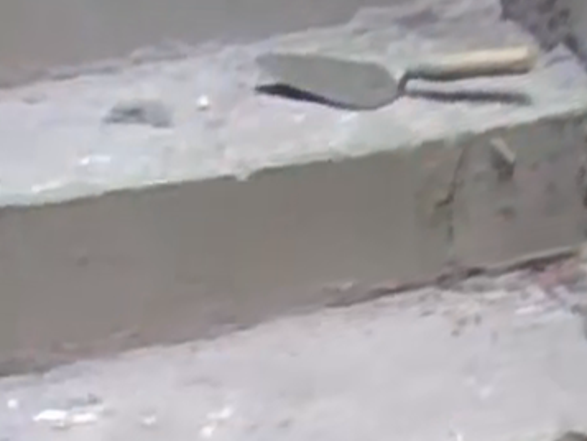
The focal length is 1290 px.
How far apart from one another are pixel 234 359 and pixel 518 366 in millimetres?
314

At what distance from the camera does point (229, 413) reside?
1.361m

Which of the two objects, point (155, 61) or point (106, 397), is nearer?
point (106, 397)

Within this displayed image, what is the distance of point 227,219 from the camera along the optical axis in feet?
4.615

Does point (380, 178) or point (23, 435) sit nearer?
point (23, 435)

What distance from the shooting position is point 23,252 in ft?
4.384

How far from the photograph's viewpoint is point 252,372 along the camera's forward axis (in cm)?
141.0

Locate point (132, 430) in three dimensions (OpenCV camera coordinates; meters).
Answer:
(-0.165, 0.214, 1.317)

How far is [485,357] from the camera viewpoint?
141.6cm

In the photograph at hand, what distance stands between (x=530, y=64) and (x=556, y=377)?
0.373m

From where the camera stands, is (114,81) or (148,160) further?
(114,81)

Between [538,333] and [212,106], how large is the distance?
45.5 centimetres

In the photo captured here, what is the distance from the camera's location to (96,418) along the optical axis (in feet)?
4.359

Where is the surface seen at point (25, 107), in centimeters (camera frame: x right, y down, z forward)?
(-30.3, -12.7, 147.4)

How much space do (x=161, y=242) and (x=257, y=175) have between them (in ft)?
0.412

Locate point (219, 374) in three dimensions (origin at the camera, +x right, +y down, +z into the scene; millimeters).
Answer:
(-81, 168, 1409)

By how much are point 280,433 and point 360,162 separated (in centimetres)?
31.4

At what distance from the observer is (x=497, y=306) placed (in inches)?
58.48

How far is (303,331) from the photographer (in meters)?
1.454

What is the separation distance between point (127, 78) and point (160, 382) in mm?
388

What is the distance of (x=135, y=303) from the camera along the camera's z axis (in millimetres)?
1400
